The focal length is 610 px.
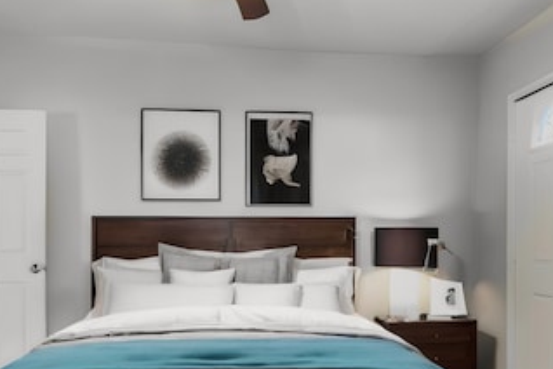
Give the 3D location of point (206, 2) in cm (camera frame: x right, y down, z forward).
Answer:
(-44, -111, 389)

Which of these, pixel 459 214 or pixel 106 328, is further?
pixel 459 214

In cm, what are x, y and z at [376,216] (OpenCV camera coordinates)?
(77, 26, 476)

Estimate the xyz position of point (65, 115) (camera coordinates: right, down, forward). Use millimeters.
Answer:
(-1557, -497, 4459)

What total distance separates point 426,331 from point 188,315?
1.80 m

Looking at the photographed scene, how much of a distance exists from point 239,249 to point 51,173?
1.49 metres

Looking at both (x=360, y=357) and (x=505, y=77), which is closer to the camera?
(x=360, y=357)

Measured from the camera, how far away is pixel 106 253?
4343mm

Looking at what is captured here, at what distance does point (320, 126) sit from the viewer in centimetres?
476

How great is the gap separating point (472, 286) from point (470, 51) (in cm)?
181

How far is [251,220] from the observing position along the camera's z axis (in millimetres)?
4519

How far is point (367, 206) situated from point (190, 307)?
6.10ft

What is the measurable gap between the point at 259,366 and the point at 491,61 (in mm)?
3395

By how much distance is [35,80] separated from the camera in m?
4.45

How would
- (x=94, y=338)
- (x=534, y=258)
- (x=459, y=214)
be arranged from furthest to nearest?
(x=459, y=214) > (x=534, y=258) > (x=94, y=338)

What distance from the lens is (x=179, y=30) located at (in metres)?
4.36

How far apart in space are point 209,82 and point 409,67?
157 centimetres

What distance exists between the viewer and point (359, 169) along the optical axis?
478 centimetres

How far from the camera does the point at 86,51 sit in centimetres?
451

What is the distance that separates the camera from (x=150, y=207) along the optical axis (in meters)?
4.48

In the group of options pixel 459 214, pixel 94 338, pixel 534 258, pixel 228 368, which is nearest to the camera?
pixel 228 368

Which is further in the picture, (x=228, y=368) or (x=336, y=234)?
(x=336, y=234)

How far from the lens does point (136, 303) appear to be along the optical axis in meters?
3.54
